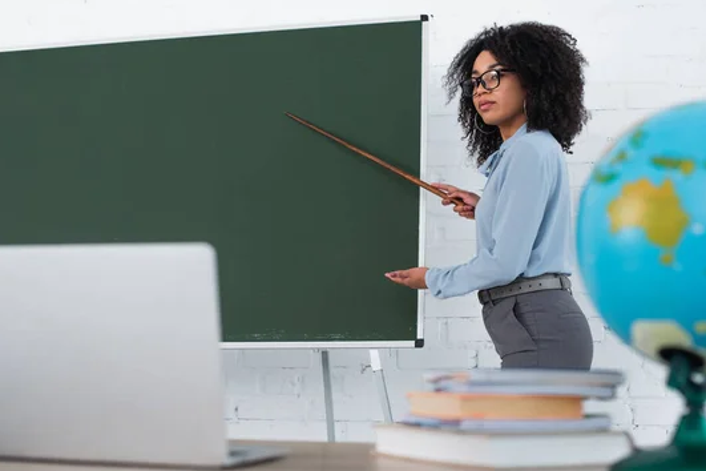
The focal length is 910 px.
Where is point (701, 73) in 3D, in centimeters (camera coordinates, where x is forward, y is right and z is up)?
(274, 104, 48)

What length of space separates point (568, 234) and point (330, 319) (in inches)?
27.6

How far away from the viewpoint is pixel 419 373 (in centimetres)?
278

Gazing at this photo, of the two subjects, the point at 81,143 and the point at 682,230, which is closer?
the point at 682,230

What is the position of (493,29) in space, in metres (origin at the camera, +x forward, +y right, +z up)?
(2.38, 0.37, 0.53)

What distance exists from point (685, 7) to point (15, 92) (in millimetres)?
2106

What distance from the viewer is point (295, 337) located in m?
2.50

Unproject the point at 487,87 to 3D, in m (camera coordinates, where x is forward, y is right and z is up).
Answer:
(2.28, 0.33, 0.37)

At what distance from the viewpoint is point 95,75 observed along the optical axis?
2.85 m

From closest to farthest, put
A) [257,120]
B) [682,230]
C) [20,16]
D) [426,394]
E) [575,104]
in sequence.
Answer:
[682,230] < [426,394] < [575,104] < [257,120] < [20,16]

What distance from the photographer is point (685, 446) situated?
0.76 meters

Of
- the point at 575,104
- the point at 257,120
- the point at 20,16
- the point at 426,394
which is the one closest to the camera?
the point at 426,394

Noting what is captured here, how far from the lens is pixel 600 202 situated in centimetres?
82

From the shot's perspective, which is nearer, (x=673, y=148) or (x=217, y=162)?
(x=673, y=148)

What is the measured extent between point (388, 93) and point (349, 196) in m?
0.31

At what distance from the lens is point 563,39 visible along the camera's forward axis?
2342 millimetres

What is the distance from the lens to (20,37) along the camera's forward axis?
10.5ft

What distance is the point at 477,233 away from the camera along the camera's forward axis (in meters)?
2.16

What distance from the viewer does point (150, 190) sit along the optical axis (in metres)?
2.71

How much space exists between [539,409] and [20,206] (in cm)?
231

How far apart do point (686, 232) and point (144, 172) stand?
85.4 inches

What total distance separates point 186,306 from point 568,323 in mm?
1391

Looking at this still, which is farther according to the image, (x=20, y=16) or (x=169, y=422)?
(x=20, y=16)
